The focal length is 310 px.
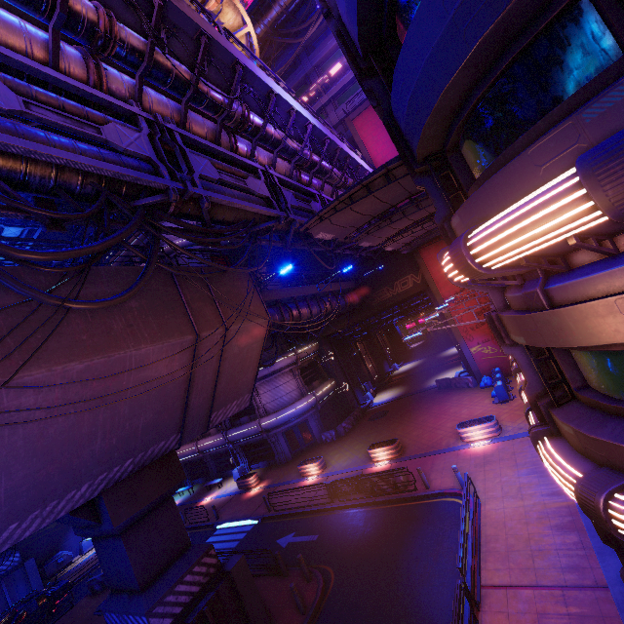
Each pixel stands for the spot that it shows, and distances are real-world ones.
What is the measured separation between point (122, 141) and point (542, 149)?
8.41 metres

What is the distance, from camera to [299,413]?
95.6 ft

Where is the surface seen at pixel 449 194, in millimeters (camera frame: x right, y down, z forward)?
(3166, -2696, 7160)

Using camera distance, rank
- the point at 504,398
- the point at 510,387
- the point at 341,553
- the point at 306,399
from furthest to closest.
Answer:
1. the point at 306,399
2. the point at 510,387
3. the point at 504,398
4. the point at 341,553

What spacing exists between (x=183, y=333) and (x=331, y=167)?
13422 mm

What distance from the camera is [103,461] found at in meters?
9.46

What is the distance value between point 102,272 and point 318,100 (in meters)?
38.2

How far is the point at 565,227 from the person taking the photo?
3881mm

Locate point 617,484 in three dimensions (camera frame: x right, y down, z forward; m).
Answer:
(4.85, 2.73, 4.95)

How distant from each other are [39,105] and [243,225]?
20.2 ft

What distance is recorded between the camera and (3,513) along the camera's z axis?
748 centimetres

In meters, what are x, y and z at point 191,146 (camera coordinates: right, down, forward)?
(-4.16, -5.71, 10.77)

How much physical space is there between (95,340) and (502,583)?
13.7 meters

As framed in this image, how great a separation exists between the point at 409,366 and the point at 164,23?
45.4 metres

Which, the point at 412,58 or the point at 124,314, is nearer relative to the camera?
the point at 412,58

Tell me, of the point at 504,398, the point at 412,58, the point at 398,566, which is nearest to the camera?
the point at 412,58

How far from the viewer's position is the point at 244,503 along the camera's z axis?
24.2m

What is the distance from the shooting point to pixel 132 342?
9047 mm

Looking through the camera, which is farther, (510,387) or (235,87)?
(510,387)

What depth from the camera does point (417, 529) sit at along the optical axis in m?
13.4

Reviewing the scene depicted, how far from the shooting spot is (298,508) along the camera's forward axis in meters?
19.5

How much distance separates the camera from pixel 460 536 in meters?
10.0

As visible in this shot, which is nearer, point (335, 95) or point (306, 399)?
point (306, 399)
